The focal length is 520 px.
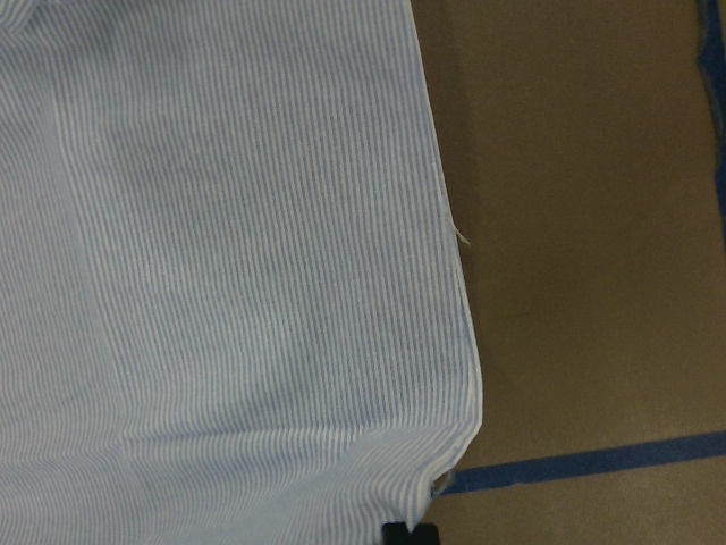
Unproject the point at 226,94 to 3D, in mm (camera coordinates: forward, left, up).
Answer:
(203, 53, 68)

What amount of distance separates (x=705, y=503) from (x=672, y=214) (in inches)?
4.48

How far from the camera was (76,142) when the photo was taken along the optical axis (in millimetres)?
214

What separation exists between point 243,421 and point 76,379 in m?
0.08

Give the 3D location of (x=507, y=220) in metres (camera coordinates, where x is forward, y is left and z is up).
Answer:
(0.197, -0.054, 0.019)

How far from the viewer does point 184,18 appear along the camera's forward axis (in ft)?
0.66

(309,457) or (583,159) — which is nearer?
(583,159)

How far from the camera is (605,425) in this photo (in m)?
0.20

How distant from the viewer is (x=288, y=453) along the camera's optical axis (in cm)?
21.8

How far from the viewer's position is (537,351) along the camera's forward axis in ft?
0.67

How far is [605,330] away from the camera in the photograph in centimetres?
19.8

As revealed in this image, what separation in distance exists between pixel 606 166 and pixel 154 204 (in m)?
0.17

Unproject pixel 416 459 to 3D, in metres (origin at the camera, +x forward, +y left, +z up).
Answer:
(0.183, -0.018, -0.066)

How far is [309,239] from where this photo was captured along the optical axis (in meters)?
0.21

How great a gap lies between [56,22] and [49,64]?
0.02 metres

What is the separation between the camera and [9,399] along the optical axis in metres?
0.24

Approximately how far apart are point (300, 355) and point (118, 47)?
0.463 feet

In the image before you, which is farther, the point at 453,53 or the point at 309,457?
the point at 309,457

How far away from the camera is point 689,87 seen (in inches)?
7.13

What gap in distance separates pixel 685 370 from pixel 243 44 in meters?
0.21
